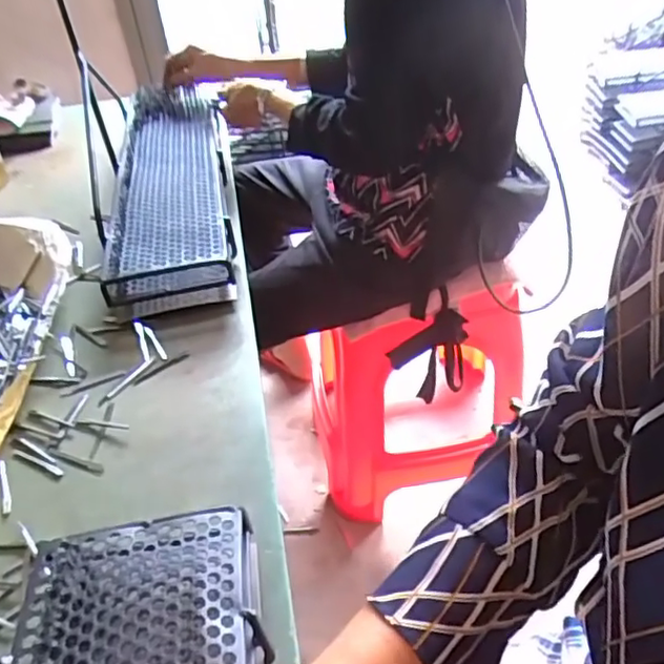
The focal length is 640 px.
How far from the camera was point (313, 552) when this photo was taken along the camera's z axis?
120.0 centimetres

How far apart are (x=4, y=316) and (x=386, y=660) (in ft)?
2.163

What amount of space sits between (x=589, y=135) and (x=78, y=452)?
228.0cm

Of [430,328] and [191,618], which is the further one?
[430,328]

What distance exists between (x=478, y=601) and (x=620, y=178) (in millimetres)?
2220

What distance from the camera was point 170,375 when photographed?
68.8 centimetres

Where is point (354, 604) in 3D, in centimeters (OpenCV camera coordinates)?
(4.0, 48.0, 112.3)

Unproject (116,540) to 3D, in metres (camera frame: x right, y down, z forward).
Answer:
(-0.151, 0.145, 0.444)

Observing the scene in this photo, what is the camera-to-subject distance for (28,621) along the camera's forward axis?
1.319 feet

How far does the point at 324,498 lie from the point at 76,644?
0.925 metres

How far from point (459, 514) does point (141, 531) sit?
22.9cm

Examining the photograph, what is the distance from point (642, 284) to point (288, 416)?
4.024 ft

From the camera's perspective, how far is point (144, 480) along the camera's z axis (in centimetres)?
58.1

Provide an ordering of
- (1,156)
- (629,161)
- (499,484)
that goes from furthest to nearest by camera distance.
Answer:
(629,161)
(1,156)
(499,484)

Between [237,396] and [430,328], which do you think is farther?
[430,328]

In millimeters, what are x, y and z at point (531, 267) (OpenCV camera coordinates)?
(317, -103, 1013)

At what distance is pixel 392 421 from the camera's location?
4.683 feet

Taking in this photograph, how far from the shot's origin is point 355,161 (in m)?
0.897

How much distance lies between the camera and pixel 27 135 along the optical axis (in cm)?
127.8

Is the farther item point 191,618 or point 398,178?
point 398,178

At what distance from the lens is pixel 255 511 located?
53.6cm

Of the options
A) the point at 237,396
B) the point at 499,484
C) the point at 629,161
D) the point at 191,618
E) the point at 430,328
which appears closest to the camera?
the point at 499,484

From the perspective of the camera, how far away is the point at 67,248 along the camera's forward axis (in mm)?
854
